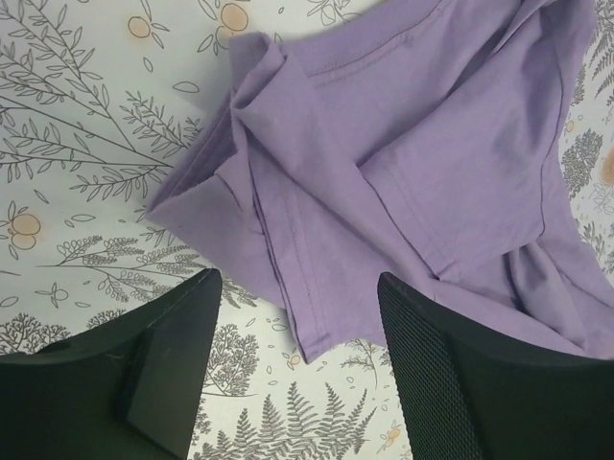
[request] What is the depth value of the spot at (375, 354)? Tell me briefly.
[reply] Looks like 0.292 meters.
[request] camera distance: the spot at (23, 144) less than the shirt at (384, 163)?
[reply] yes
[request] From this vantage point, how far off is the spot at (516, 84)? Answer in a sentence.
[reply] It's 0.242 meters away.
